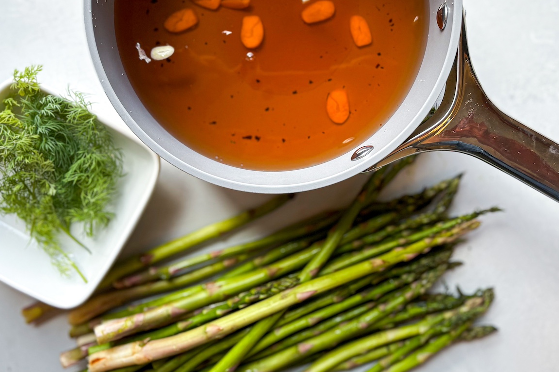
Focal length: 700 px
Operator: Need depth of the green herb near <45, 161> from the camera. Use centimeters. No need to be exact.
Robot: 35 centimeters
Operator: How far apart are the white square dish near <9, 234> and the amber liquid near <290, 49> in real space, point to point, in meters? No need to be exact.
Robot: 0.18 meters
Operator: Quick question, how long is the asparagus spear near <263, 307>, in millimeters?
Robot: 218 millimeters
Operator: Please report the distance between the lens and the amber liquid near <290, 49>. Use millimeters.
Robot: 345 millimeters
